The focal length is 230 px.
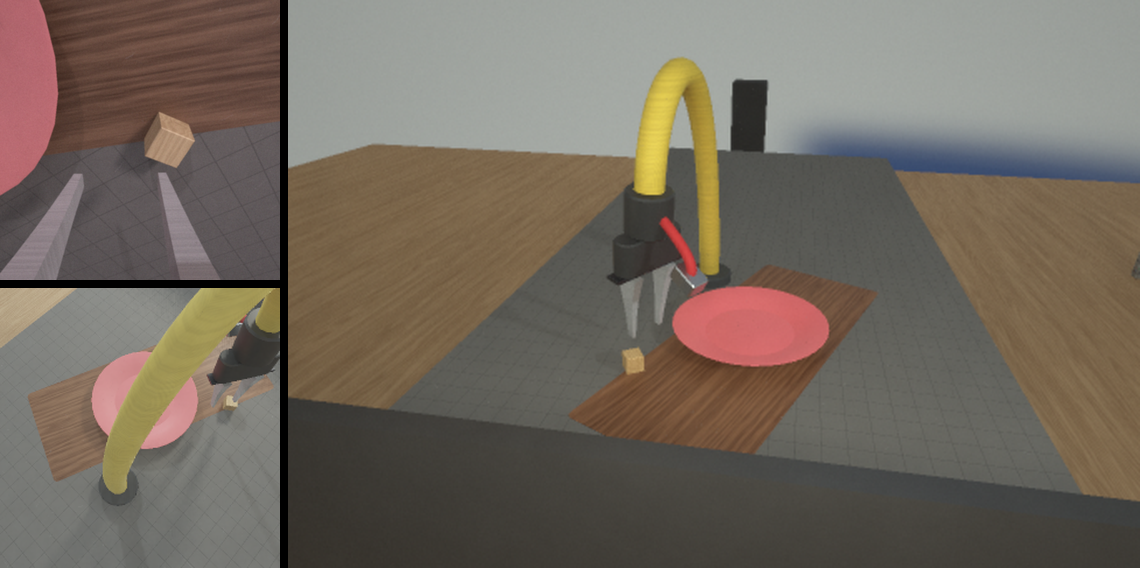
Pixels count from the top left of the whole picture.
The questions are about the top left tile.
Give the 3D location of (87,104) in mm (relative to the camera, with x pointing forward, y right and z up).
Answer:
(178, -41, 27)

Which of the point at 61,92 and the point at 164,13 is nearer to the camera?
the point at 164,13

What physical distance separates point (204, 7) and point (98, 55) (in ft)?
0.247

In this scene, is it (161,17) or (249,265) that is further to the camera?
(249,265)

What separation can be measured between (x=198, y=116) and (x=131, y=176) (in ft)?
0.272

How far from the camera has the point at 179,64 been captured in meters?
0.163

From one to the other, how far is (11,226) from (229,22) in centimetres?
28.3

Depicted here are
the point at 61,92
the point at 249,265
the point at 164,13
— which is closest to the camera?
the point at 164,13

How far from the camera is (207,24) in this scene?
15.0cm

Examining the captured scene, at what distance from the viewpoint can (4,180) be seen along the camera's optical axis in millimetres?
191

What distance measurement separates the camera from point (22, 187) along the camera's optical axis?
22.2 cm

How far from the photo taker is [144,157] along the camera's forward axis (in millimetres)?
204

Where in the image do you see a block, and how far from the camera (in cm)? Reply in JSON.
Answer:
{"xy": [168, 140], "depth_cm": 16.3}

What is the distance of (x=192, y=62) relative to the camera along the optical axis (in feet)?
0.531

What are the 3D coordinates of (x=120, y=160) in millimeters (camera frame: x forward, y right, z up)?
(206, -17, -18)

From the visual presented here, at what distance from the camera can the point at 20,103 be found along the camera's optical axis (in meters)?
0.163

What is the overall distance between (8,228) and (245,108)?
27.0 cm

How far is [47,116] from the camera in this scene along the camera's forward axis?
6.29 inches
